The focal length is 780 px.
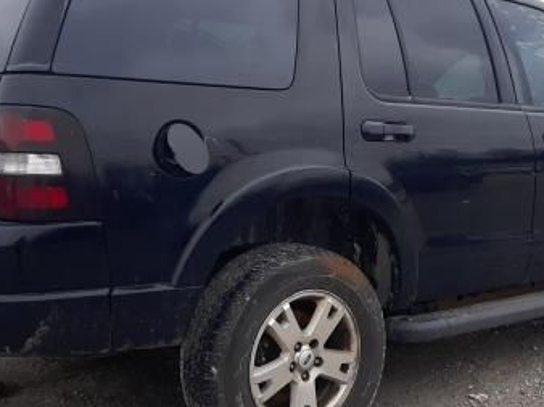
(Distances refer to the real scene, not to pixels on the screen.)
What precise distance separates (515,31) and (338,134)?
1.37m

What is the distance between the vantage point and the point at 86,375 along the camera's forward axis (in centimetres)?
355

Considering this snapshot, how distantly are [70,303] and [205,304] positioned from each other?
17.2 inches

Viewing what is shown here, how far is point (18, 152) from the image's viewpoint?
2270 millimetres

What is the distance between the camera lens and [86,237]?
2310 millimetres

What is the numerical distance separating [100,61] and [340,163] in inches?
35.6

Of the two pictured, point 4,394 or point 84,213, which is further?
point 4,394

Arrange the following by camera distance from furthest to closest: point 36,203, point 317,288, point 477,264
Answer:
1. point 477,264
2. point 317,288
3. point 36,203

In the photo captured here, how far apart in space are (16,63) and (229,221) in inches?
31.3

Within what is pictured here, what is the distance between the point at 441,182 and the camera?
3.07 m

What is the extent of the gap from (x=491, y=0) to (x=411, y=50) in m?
0.71

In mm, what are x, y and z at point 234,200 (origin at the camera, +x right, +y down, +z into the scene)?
(-120, -10, 2514)

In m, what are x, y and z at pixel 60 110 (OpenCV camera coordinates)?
(-0.61, -0.27, 2.28)

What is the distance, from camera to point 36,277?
2273 millimetres

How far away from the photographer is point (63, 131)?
7.48 feet

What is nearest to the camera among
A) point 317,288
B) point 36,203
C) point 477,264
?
point 36,203

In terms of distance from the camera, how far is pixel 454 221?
3140mm

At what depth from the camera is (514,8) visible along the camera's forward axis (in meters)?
3.72

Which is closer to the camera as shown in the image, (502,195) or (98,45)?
(98,45)

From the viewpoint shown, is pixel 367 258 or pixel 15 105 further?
pixel 367 258

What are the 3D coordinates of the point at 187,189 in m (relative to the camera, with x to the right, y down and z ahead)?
(-0.26, -0.05, 2.45)

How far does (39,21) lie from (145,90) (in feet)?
1.21

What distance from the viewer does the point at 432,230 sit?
121 inches
